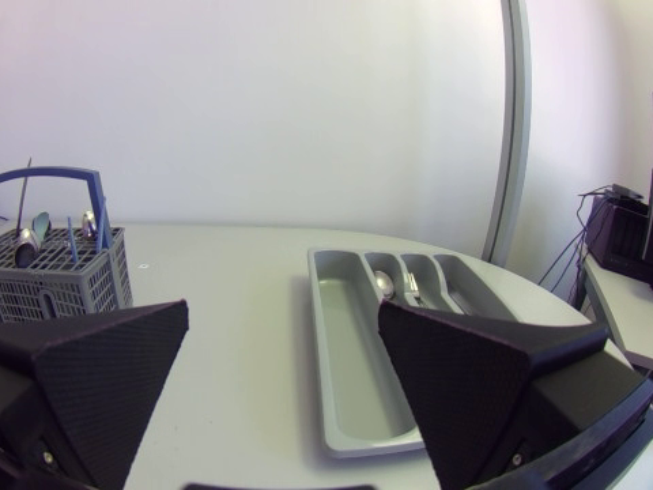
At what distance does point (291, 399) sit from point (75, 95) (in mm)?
917

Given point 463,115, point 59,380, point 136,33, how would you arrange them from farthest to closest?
point 463,115 > point 136,33 > point 59,380

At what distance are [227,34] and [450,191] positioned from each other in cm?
75.8

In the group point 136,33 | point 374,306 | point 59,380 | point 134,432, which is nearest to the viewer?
point 59,380

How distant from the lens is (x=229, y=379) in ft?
0.970

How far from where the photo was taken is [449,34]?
70.0 centimetres

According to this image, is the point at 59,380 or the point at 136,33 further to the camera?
the point at 136,33

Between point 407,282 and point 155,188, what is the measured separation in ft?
2.171

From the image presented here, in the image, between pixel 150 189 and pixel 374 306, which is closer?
pixel 374 306

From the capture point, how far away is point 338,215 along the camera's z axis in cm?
83.8

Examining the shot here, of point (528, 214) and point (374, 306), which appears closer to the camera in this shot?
point (374, 306)

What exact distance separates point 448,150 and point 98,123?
3.256ft

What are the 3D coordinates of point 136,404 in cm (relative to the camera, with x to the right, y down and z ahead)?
(-4.7, 4.3, 6.1)

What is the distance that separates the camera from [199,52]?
24.30 inches

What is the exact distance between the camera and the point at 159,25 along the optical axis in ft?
1.846

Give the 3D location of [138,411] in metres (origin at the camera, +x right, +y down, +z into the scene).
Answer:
(-0.047, 0.045, 0.061)

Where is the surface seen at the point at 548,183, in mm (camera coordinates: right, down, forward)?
(835, -211, 914)

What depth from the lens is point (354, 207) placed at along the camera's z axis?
83.8 centimetres

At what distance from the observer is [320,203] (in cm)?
81.7

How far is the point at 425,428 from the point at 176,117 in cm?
81.0

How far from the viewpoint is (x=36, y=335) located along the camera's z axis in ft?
0.123

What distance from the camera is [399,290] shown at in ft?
1.568

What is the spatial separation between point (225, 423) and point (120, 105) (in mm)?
793
